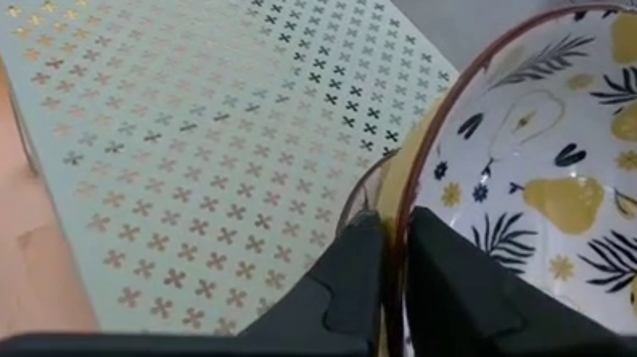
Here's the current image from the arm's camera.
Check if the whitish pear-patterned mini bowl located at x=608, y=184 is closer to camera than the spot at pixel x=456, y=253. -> no
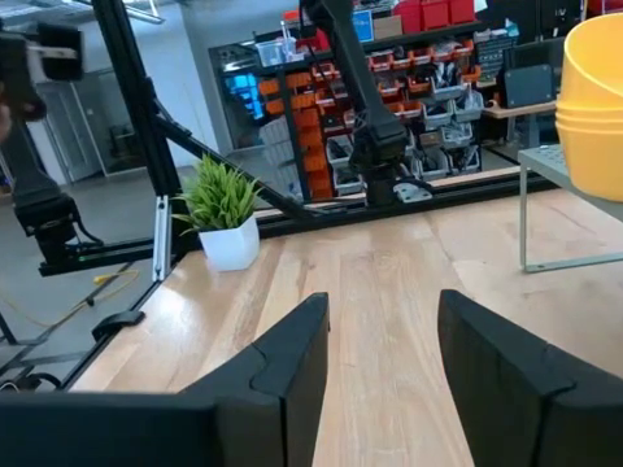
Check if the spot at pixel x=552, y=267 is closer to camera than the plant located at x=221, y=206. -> yes
